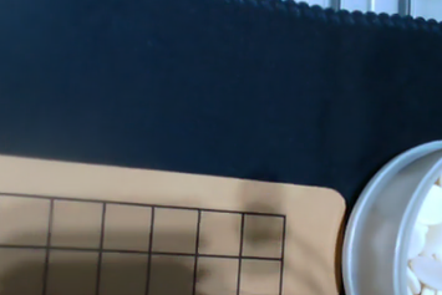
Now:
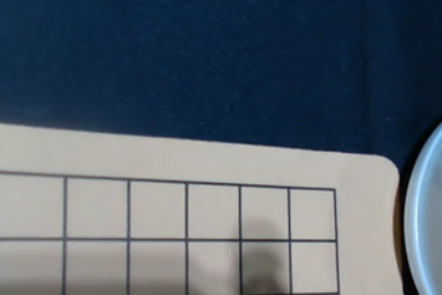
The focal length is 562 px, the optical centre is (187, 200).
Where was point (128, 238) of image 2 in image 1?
[101, 249]
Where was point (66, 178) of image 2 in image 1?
[53, 200]
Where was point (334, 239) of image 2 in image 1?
[280, 258]
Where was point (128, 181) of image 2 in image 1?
[104, 203]
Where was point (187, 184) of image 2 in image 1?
[153, 208]
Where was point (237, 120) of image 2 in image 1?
[202, 154]
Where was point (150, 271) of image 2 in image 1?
[118, 277]
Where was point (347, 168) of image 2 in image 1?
[299, 198]
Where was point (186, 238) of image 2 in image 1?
[149, 251]
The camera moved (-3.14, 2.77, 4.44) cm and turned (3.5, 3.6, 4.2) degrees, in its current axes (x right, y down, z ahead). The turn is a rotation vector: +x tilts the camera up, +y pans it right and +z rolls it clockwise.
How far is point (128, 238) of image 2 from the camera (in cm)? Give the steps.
Match in image 1: (101, 249)
Lens distortion: small
Without the rotation = (101, 249) rotated by (-3.5, -3.6, -4.2) degrees = (69, 292)
Shift in x = 69 - 128 = -59 px
Pixels from centre = 69 - 187 = -118 px
Depth = (focal length * move right - pixels from centre * move ahead) / shift = (562 * (-3.14) - (-118) * 4.44) / (-59) = (-1764.68 - (-523.92)) / (-59) = -1240.76 / (-59) = 21.0 cm
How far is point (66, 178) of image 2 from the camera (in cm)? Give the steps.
Match in image 1: (53, 200)
Lens distortion: small
Without the rotation = (53, 200) rotated by (-3.5, -3.6, -4.2) degrees = (16, 246)
Shift in y = 246 - 178 = 68 px
Pixels from centre = 246 - 200 = 46 px
Depth = (focal length * move down - pixels from centre * move ahead) / shift = (562 * 2.77 - 46 * 4.44) / 68 = (1556.74 - 204.24) / 68 = 1352.5 / 68 = 19.9 cm
